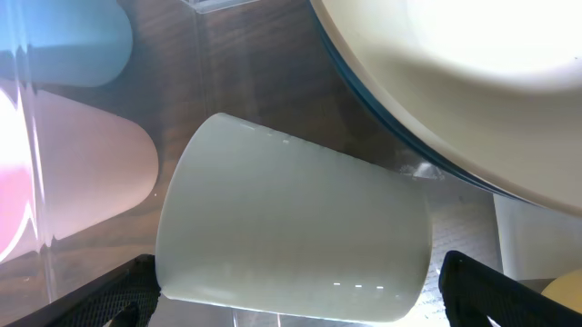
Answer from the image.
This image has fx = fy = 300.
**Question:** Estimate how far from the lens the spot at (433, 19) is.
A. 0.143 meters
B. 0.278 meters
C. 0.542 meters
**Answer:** A

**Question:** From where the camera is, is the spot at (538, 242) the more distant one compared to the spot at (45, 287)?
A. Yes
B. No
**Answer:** B

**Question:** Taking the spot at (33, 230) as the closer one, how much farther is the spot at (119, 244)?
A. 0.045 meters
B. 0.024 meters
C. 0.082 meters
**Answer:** C

